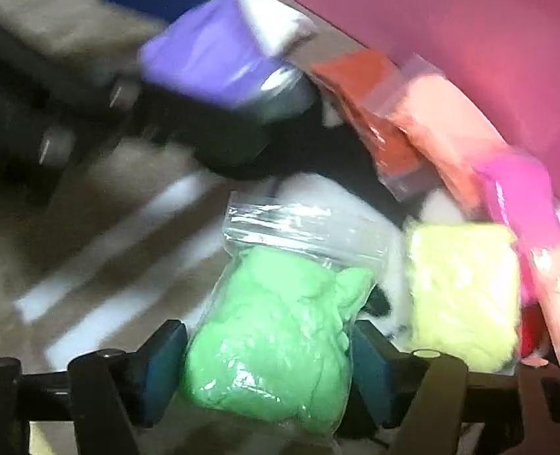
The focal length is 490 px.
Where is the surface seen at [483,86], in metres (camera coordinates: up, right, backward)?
(0.062, 0.090, -0.197)

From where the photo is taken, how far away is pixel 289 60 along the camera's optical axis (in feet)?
0.76

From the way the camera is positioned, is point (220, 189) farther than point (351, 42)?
No

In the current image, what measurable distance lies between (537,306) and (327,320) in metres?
0.09

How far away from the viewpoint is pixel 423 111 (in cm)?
18.8

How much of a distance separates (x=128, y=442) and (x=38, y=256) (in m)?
0.14

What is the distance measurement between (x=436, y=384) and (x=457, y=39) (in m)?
0.16

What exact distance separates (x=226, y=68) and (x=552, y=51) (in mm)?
124

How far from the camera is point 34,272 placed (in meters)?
0.18

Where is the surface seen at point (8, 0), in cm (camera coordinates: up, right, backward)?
(14.8, -17.7, -26.0)

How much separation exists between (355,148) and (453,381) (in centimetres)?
13.6

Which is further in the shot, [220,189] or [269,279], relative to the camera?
[220,189]

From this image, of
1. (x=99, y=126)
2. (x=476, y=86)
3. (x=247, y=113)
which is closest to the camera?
(x=99, y=126)

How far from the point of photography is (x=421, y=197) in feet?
0.64

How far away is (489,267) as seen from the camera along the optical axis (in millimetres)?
152

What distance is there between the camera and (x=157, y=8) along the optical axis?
0.547ft

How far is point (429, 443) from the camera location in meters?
0.06

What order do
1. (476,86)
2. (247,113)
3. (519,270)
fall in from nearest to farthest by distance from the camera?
1. (247,113)
2. (519,270)
3. (476,86)

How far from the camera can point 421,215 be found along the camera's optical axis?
0.629 ft

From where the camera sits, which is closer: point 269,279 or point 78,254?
point 269,279

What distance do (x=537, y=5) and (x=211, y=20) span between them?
11.9cm

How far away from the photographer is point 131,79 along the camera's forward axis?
110 millimetres

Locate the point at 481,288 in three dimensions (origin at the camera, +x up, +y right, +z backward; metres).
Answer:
(-0.020, 0.066, -0.152)
